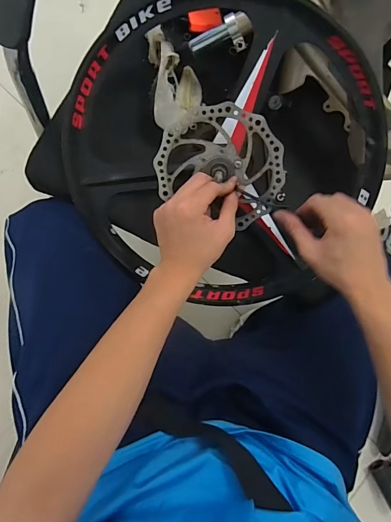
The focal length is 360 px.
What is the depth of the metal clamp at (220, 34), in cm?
48.7
